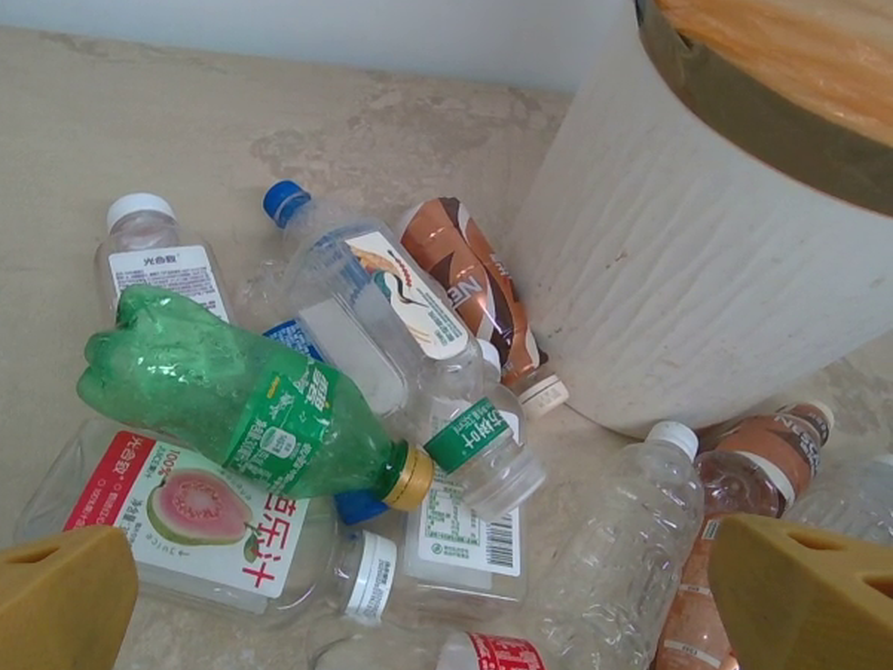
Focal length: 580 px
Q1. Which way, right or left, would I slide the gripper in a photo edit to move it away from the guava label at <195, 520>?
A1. Right.

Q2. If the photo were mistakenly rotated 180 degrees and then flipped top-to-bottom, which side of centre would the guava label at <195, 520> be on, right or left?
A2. Right.

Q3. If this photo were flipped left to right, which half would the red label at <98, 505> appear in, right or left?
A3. Right.

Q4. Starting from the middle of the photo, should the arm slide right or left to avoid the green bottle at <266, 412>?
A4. Right.

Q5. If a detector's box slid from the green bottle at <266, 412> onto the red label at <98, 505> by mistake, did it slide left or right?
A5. Left.

